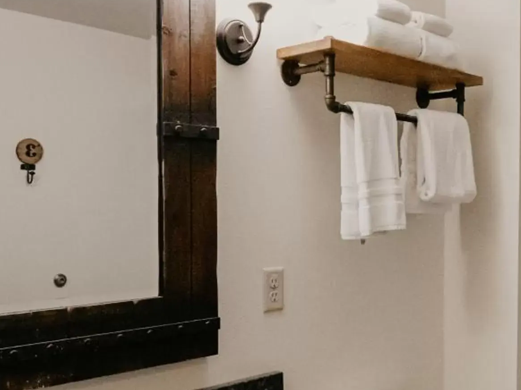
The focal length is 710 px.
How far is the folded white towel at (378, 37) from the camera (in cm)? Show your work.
Edge pixels: (322, 25), (422, 50)
Actual size ≈ 29.8 cm
Size in pixels = √((422 - 322)² + (50 - 25)²) = 103 px
Depth = focal length · actual size / size in pixels = 710 · 29.8 / 103 = 205.4 cm
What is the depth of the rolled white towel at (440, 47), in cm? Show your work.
Edge pixels: (420, 53), (460, 64)
Actual size ≈ 13.3 cm
Size in pixels = √((460 - 420)² + (64 - 53)²) = 41 px
Depth = focal length · actual size / size in pixels = 710 · 13.3 / 41 = 230.3 cm
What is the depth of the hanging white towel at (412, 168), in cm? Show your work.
Edge pixels: (401, 123), (435, 212)
Actual size ≈ 30.8 cm
Size in pixels = √((435 - 401)² + (212 - 123)²) = 95 px
Depth = focal length · actual size / size in pixels = 710 · 30.8 / 95 = 230.2 cm
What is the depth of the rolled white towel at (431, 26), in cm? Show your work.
Edge pixels: (410, 17), (452, 31)
Actual size ≈ 14.2 cm
Size in pixels = √((452 - 410)² + (31 - 17)²) = 44 px
Depth = focal length · actual size / size in pixels = 710 · 14.2 / 44 = 229.1 cm
